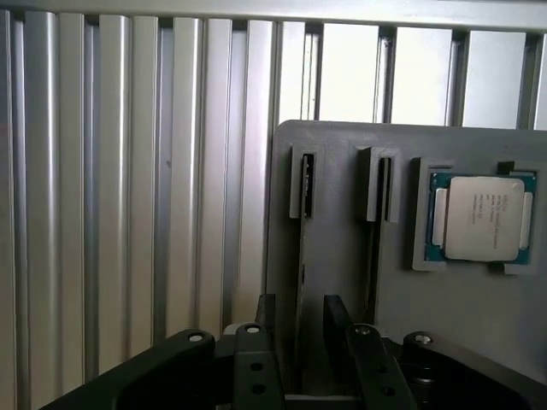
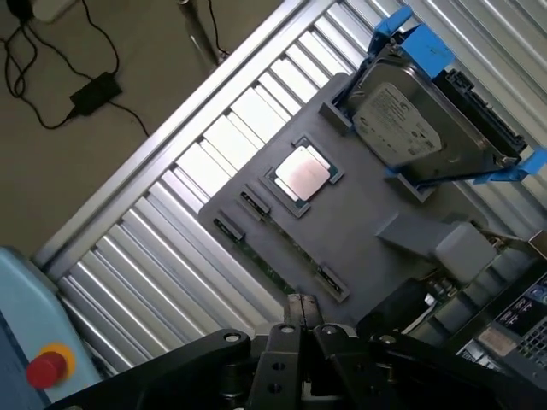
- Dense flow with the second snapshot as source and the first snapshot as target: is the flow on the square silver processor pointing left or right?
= right
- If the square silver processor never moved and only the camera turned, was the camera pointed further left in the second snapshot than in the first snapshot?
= no
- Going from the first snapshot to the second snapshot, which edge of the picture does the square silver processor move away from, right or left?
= right
